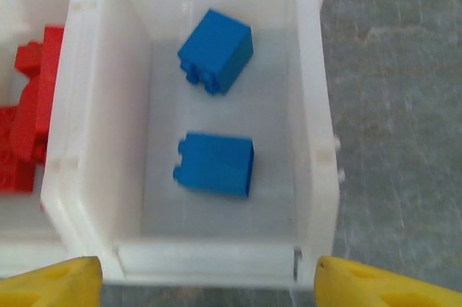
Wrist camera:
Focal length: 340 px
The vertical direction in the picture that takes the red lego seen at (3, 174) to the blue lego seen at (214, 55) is up.
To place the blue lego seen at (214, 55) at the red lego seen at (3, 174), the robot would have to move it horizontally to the left in the image.
